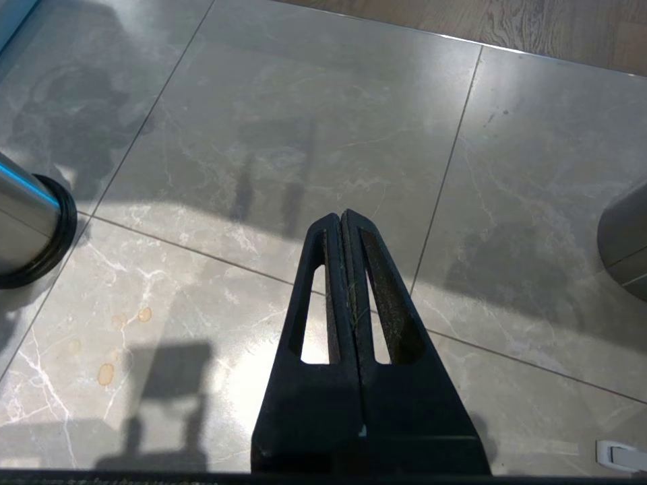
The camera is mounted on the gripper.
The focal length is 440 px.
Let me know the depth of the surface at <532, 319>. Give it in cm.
69.5

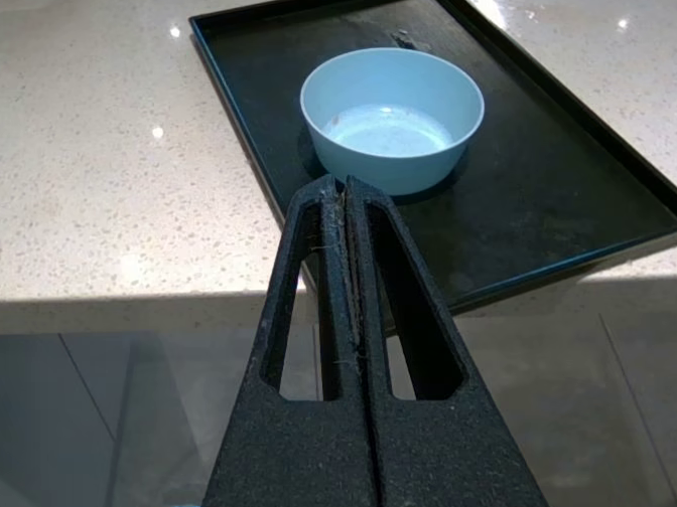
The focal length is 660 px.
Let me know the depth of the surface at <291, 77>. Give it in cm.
53.6

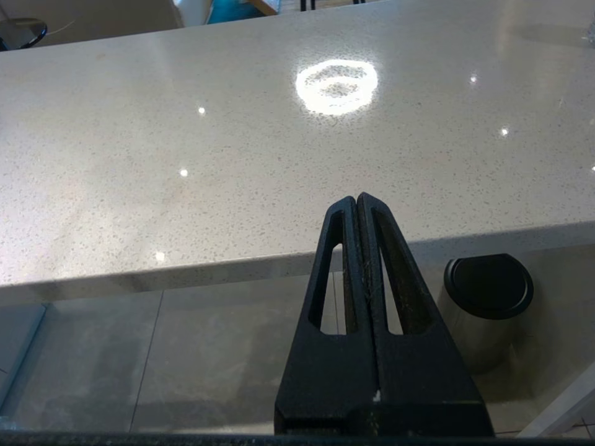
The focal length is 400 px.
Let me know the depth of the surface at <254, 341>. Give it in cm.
123.6

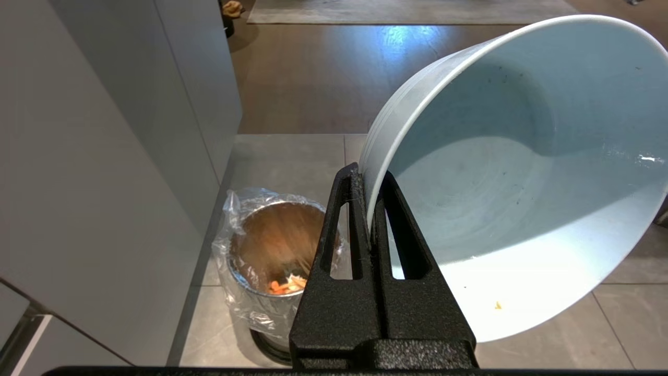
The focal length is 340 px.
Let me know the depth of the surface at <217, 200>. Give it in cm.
100.9

